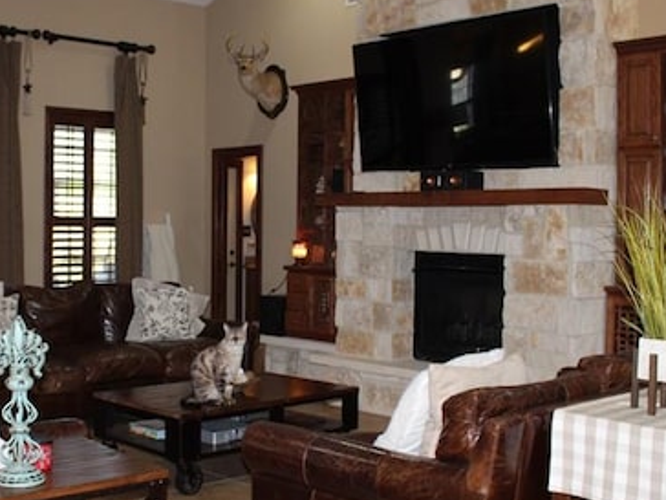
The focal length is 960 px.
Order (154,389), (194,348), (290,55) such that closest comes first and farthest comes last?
(154,389) → (194,348) → (290,55)

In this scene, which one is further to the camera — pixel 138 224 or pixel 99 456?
pixel 138 224

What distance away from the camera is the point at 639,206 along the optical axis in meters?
6.62

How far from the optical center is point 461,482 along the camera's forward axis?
324cm

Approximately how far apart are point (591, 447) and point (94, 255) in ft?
24.0

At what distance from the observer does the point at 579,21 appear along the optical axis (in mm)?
6624

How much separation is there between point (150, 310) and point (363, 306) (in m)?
1.77

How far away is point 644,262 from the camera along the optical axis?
345cm

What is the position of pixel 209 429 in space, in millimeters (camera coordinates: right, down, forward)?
(-720, 1046, 5541)

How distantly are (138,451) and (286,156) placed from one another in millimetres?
4193

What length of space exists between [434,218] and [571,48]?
1765mm

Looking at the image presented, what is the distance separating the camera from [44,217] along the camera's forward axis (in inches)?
362

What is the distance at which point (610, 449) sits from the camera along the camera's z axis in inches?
120

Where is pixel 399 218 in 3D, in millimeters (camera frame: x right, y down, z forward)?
(537, -253, 7863)

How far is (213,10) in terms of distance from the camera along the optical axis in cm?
1042

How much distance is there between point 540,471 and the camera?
3.33 m

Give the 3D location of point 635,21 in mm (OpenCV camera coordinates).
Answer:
(2105, -1600, 6901)

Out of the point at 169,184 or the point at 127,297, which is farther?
the point at 169,184

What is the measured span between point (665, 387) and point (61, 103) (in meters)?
7.32

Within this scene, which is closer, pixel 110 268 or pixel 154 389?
pixel 154 389

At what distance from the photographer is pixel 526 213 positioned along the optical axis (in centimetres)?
692

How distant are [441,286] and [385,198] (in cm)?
84

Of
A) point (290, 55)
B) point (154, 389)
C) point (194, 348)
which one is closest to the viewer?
point (154, 389)
